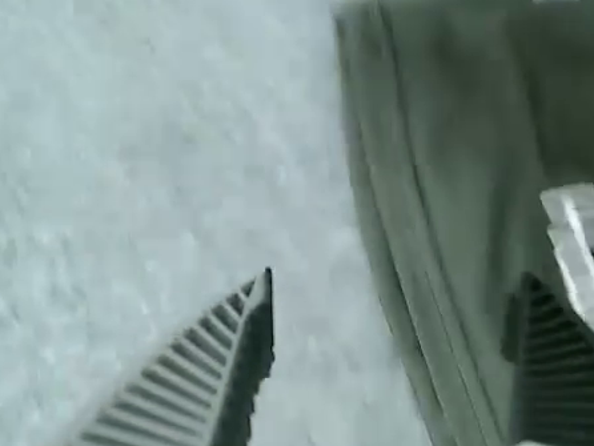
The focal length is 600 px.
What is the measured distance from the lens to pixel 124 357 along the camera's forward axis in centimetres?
25.2

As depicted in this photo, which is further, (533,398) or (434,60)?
(434,60)

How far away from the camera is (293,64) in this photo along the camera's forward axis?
23.0 centimetres

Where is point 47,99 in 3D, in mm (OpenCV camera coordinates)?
(-97, -48, 236)

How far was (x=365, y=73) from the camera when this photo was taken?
0.223 meters

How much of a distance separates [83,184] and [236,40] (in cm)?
8.3

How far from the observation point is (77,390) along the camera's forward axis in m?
0.257

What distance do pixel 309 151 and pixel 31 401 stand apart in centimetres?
15.6

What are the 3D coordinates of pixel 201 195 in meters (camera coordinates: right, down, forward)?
(-0.037, -0.011, 0.237)

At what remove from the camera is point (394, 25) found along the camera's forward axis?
0.722ft

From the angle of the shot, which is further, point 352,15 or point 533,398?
point 352,15

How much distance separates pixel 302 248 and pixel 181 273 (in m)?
0.050

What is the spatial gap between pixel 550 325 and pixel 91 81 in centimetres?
19.1

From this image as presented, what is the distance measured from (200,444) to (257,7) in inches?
7.14

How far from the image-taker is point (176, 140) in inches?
9.22

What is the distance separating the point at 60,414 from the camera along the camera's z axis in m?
0.261

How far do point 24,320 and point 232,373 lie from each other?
18.6 cm

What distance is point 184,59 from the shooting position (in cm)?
23.4

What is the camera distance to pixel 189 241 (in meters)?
0.242

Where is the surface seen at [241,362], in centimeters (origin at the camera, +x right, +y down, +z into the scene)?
(-0.9, 2.3, 10.1)
